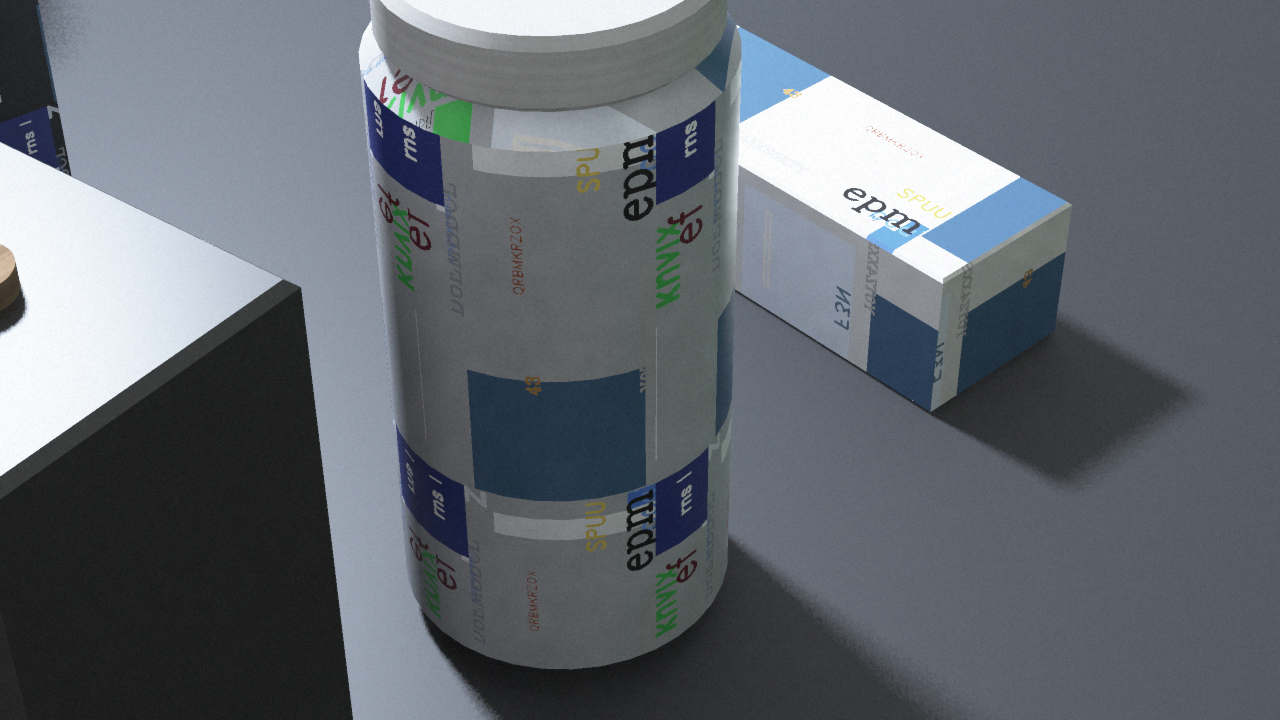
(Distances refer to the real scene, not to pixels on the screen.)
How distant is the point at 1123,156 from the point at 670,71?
10.55 inches

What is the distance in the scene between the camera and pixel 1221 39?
2.225ft

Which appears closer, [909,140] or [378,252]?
[378,252]

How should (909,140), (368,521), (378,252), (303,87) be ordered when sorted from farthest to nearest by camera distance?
(303,87) > (909,140) > (368,521) > (378,252)

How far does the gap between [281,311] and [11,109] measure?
0.118 m

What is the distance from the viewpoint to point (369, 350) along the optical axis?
564 millimetres

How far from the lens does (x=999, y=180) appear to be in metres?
0.550

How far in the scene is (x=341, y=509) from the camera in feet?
1.701

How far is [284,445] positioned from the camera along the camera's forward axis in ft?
1.299

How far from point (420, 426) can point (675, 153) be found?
0.272 ft

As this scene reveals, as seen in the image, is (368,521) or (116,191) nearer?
(368,521)

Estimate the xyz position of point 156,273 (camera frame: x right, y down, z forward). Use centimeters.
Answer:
(-8.1, -1.4, 38.3)

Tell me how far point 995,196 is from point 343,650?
0.202 metres

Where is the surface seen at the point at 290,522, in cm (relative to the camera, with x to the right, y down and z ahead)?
(-6.2, 2.9, 40.6)

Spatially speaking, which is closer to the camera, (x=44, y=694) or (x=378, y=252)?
(x=44, y=694)

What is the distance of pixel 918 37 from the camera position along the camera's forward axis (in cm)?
68.0

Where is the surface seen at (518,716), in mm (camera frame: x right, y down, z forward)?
(-25, 73, 469)

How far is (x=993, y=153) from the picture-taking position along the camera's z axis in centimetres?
63.1

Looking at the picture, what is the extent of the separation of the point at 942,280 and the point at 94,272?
0.211m

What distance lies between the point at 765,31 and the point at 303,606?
315mm

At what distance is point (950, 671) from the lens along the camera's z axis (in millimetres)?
478

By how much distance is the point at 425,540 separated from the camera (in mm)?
467

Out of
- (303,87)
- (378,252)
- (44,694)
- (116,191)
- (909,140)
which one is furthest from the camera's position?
(303,87)
